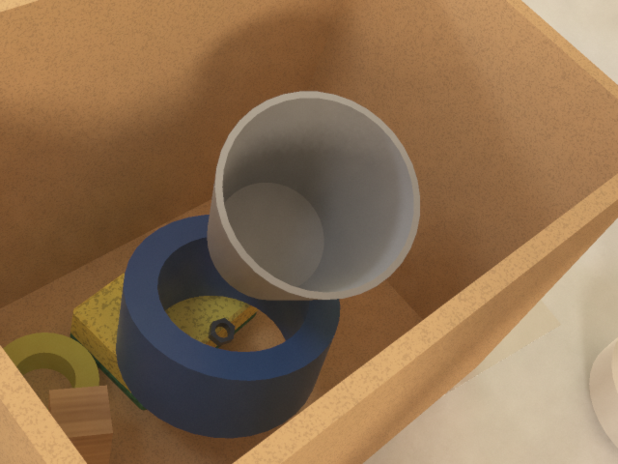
Checking: how far is the cube at (84,420) from my camera right now in inches? Round it. Spell it out.
Answer: Sixteen inches.
Assess if the point at (176,338) is at a larger distance from the camera than the point at (216,439). Write 1 for yes and 0 for no.
Answer: 0
does the cup at (311,200) exceed 40 inches in distance from the camera
Write 1 for yes and 0 for no.
Answer: 0
How far apart are the cup at (311,200) and the cube at (84,420) in real space, point to point in inches? Round it. Spell it out.
Answer: Six inches.
Seen from the camera, which is farther off, the point at (602,354) or the nut at (224,325)?
Answer: The point at (602,354).
